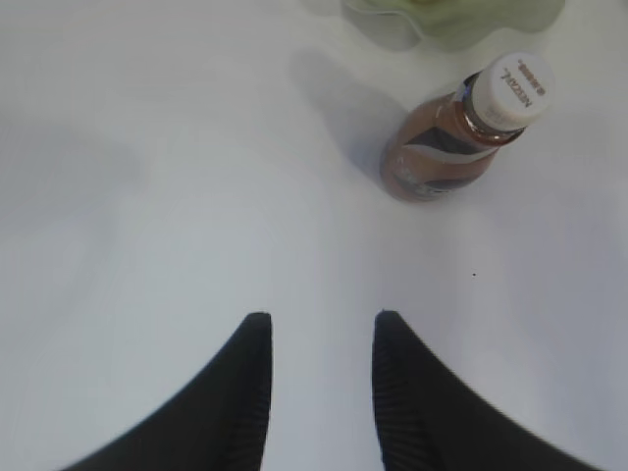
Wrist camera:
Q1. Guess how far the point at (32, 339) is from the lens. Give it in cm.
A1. The depth is 33.6 centimeters.

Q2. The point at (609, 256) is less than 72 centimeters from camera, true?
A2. Yes

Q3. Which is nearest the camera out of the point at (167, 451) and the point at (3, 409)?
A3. The point at (167, 451) is closer.

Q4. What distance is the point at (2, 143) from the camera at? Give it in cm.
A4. I'd say 34.9 centimeters.

